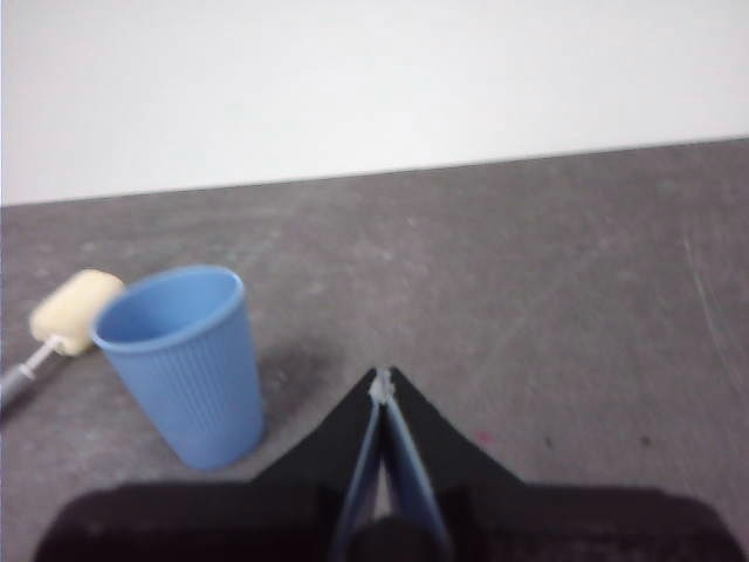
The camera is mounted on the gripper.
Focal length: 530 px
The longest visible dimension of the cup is 121mm.
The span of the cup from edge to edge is 73mm.
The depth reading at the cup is 276mm.
